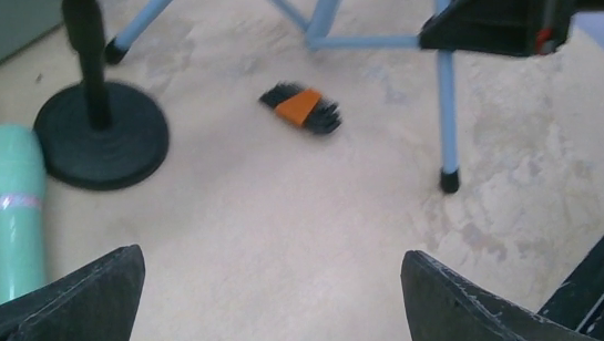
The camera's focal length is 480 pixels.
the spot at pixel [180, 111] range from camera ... 44.5 cm
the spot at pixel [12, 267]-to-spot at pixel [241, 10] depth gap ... 22.8 cm
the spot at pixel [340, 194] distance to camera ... 44.0 cm
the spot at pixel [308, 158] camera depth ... 45.1 cm
